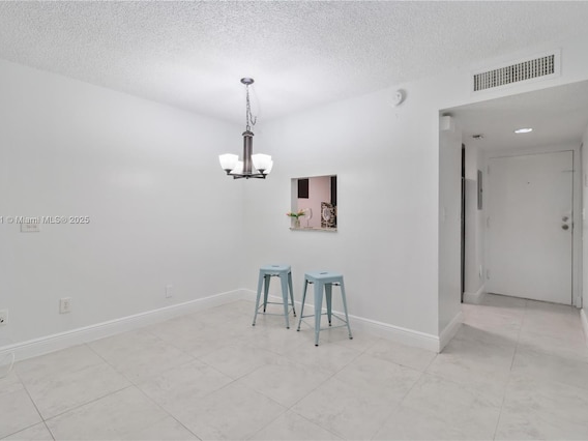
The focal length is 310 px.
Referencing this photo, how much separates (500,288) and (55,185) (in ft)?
18.1

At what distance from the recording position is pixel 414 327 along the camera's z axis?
2.86 meters

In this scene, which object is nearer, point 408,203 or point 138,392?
point 138,392

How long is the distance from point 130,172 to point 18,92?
3.40 feet

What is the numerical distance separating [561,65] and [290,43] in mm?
1863

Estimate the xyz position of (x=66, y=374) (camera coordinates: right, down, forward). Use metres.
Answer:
(-1.68, 1.13, 2.29)

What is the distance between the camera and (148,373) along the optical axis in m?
2.31

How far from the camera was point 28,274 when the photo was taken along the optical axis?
2.55 m

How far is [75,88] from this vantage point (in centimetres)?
277

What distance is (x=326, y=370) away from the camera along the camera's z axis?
237 centimetres

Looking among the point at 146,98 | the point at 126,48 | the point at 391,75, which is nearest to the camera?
the point at 126,48

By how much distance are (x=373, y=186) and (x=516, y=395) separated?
1.91 m

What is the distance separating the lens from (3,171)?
7.96 feet

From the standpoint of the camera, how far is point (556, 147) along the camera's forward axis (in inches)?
161

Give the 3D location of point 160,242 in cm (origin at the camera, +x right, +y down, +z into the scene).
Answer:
(-146, 24, 343)

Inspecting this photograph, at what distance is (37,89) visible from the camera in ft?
8.47

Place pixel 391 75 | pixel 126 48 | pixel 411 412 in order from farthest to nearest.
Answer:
pixel 391 75
pixel 126 48
pixel 411 412

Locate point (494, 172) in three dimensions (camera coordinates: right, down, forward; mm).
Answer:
(2866, -690, 4571)

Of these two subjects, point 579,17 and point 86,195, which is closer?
point 579,17

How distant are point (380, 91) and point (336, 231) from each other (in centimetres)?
144

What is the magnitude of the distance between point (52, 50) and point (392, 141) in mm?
2843

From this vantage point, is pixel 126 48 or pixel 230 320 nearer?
pixel 126 48

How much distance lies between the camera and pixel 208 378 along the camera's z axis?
7.36ft
